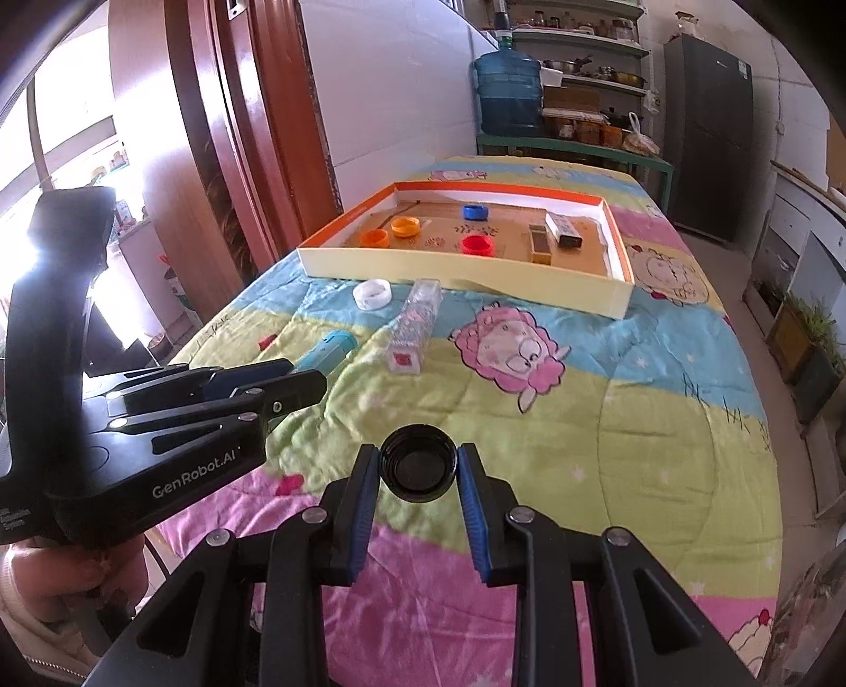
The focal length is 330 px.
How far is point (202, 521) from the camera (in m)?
0.140
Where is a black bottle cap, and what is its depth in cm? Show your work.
Position in the image: (420, 464)
Edges: (418, 424), (418, 503)
Size in pixels = 503 - 424 = 79 px
Actual size ≈ 2.9 cm
Depth = focal length * actual size / size in pixels = 330 * 2.9 / 79 = 12.1 cm
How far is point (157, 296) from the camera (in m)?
1.075
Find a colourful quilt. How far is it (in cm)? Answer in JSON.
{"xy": [607, 370], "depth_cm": 18.3}
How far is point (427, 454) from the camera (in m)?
0.117
